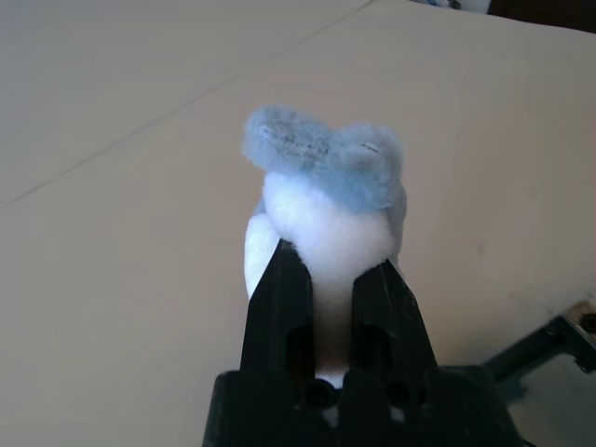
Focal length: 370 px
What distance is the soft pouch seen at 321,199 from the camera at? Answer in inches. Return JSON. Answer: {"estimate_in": 3.6}
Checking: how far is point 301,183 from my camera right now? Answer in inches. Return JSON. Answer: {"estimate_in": 3.7}
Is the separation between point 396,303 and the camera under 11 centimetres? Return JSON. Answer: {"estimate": true}
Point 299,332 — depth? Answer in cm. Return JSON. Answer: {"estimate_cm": 7.9}
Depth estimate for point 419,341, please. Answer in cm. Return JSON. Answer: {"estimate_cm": 7.5}
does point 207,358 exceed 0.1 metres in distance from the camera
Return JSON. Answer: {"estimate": true}
